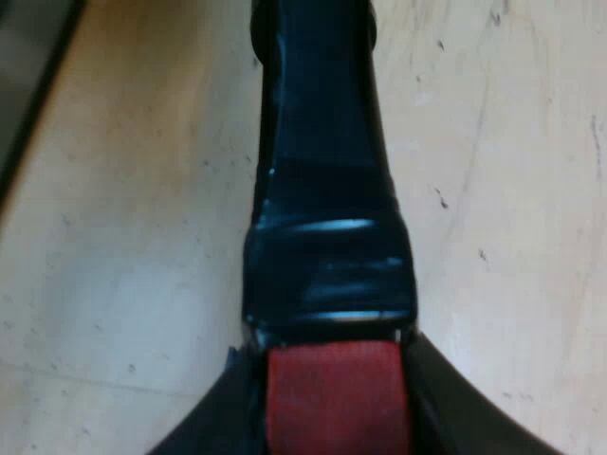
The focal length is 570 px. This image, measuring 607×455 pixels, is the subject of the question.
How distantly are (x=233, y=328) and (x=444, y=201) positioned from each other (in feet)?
0.330

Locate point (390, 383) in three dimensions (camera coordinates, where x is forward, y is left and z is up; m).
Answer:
(0.089, -0.012, -0.022)

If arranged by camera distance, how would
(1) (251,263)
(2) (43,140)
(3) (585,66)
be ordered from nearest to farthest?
(1) (251,263), (2) (43,140), (3) (585,66)

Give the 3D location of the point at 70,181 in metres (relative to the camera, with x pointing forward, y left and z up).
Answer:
(0.233, 0.097, 0.024)

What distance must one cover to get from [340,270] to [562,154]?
0.624 ft

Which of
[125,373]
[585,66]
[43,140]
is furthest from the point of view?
[585,66]

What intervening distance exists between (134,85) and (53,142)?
0.041 meters

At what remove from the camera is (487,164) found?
0.246 meters

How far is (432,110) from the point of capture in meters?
0.253

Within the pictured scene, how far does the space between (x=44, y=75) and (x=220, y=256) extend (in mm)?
104

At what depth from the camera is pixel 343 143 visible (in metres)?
0.106

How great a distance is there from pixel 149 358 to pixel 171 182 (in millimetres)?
71

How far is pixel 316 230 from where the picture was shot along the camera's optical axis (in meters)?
0.098

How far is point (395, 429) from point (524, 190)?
0.181 metres

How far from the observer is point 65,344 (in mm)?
213

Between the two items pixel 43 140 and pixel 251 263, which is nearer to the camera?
pixel 251 263

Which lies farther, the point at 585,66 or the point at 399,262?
the point at 585,66

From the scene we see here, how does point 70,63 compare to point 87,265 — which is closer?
point 87,265

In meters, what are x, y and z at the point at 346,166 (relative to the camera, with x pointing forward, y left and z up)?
(0.104, -0.006, 0.014)

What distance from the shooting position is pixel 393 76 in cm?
25.7

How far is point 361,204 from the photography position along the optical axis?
0.100m

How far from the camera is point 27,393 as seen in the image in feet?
0.679

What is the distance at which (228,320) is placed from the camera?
21.9cm
